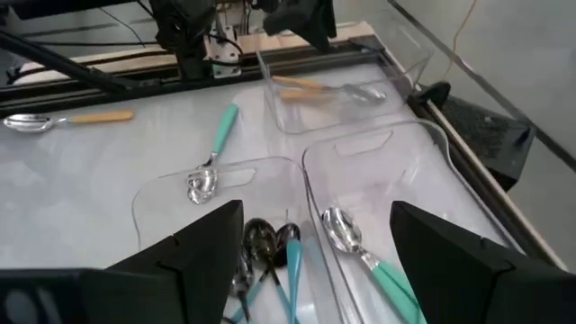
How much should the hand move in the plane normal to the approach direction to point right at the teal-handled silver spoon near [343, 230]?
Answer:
0.053 metres to the right and 0.147 metres down
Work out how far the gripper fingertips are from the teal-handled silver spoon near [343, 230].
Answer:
0.261 metres
